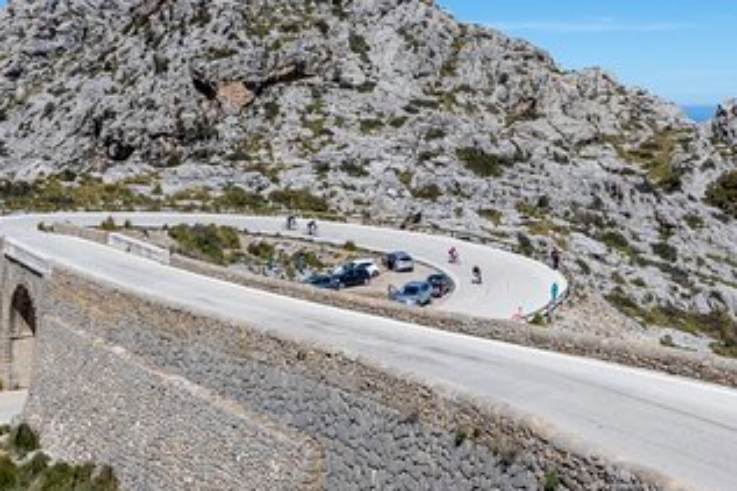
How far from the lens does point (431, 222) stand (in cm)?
5587

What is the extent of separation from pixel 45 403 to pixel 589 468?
20.5m

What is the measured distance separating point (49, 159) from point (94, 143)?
3750 millimetres

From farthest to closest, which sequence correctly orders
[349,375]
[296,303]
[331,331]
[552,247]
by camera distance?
1. [552,247]
2. [296,303]
3. [331,331]
4. [349,375]

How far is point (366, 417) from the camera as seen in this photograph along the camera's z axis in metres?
15.8

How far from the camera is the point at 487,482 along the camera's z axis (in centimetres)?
1278

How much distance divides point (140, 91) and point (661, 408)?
67.7 metres

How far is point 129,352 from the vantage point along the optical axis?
76.9ft

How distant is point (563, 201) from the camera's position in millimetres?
63298

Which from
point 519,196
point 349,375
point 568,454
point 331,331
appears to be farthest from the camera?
point 519,196

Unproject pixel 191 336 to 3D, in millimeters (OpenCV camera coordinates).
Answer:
(-3994, 2043, 20950)

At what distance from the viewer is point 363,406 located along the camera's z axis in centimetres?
1586

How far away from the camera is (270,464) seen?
1767 centimetres

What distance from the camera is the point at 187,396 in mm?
20501

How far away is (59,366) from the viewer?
26.9 m

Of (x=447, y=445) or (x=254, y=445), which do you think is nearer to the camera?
(x=447, y=445)

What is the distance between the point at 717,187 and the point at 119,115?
47.9 metres

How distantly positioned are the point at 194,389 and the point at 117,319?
4.89 metres

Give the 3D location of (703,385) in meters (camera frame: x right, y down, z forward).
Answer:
(6.10, 2.55, 17.28)

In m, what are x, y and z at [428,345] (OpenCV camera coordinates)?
(1.37, 2.28, 21.38)

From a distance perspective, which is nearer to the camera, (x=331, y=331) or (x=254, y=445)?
(x=254, y=445)

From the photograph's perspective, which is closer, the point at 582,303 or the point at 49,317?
the point at 49,317

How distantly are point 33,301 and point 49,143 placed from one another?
49.5 metres
